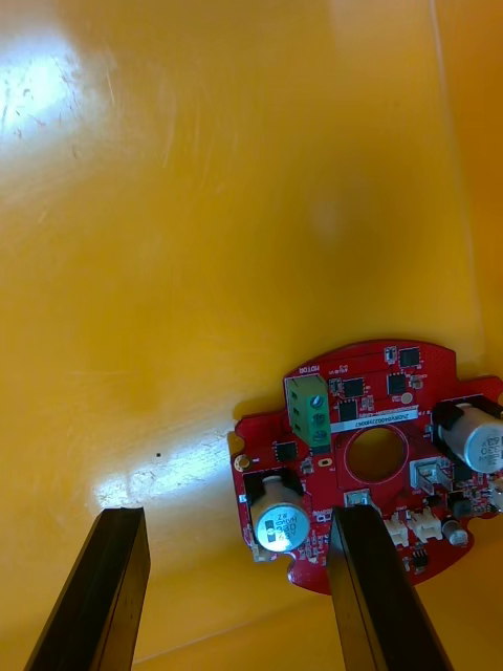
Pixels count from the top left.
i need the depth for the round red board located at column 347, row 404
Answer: 0.127 m.
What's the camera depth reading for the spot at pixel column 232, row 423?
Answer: 0.129 m.
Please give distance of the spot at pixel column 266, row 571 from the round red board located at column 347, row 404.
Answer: 0.076 m.
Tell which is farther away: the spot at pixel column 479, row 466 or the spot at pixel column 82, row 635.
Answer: The spot at pixel column 479, row 466.
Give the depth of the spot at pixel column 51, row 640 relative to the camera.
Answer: 0.069 m.
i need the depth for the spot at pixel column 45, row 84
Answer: 0.092 m.
